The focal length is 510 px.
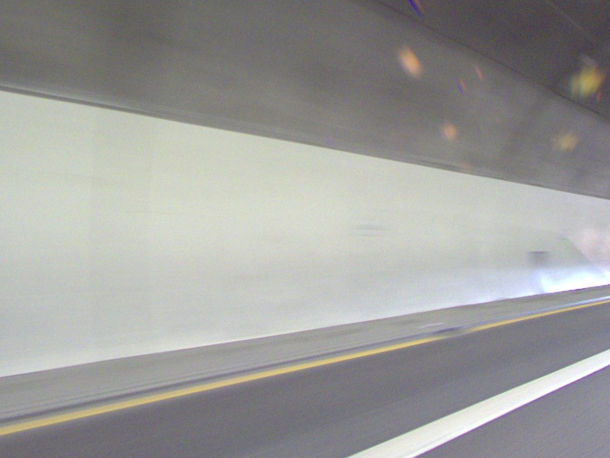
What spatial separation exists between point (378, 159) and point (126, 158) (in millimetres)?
5052

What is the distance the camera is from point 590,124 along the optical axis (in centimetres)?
1494

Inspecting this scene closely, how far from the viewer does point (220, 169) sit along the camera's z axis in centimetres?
744

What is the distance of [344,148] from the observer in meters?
9.11

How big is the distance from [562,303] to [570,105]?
4.82 meters

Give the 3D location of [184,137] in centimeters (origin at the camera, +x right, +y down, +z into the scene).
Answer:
(-167, -121, 691)

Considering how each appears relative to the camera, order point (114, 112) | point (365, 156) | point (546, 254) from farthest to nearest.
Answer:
1. point (546, 254)
2. point (365, 156)
3. point (114, 112)

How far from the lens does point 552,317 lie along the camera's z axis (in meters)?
10.6

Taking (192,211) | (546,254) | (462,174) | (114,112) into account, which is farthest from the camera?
(546,254)

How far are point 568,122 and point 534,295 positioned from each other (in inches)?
176

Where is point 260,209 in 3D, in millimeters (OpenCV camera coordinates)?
(-723, -293, 8088)

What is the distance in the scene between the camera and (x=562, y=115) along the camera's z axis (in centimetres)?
1362

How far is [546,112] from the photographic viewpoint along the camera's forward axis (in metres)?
13.1

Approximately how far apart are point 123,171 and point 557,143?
40.2 ft

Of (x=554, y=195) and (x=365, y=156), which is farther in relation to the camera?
(x=554, y=195)

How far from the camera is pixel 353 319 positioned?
30.5 ft

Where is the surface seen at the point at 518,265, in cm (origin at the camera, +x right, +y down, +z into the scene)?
(571, 97, 1439)

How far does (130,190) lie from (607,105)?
1356 centimetres

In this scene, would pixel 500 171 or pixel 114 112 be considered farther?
pixel 500 171

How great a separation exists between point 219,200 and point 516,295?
9.63m

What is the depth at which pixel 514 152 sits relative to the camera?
43.6 feet

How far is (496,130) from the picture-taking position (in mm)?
12193

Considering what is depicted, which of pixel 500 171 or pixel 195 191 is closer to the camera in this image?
pixel 195 191
